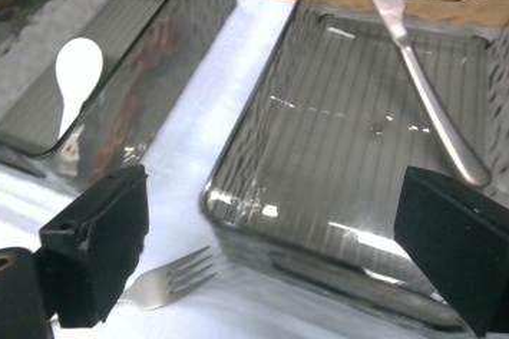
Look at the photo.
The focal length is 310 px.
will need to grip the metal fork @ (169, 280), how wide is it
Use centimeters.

2.3 centimeters

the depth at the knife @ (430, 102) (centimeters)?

21.2 centimeters

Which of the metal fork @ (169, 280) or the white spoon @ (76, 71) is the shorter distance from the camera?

the metal fork

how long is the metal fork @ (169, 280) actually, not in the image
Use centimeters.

6.0 centimeters

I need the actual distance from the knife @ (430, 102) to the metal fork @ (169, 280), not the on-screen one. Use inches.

8.2 inches

